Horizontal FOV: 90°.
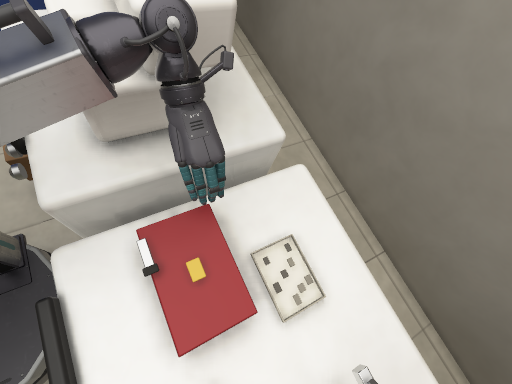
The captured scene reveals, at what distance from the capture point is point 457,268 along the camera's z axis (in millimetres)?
1221

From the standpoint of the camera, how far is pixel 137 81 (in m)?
0.493

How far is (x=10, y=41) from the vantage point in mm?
275

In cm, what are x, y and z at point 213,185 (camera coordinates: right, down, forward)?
(-7.0, -1.1, 42.0)

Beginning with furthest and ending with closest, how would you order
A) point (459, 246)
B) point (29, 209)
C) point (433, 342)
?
point (433, 342) > point (29, 209) > point (459, 246)

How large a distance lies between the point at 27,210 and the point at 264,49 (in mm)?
1869

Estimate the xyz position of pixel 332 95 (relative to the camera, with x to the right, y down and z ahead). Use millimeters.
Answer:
(465, -587, 1558)

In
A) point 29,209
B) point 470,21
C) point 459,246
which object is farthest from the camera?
point 29,209

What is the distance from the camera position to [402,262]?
1502mm

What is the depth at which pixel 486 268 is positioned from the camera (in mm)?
1107

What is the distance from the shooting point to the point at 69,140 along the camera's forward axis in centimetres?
57.0

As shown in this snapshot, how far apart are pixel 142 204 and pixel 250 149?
0.318 m

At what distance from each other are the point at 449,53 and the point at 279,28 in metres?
1.168

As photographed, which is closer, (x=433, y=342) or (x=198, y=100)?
(x=198, y=100)

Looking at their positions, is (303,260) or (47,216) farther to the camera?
(47,216)

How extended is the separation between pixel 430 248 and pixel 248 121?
1.199m

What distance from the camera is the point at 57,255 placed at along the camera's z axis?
1.547ft

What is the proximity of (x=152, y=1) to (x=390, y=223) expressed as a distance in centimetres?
154.6

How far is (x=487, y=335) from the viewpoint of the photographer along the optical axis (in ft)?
3.932

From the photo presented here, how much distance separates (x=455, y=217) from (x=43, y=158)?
1489mm

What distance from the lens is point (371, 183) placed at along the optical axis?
1514mm

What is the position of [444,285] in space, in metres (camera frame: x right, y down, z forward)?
(0.964, 0.478, 1.310)

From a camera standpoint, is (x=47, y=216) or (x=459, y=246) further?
(x=47, y=216)
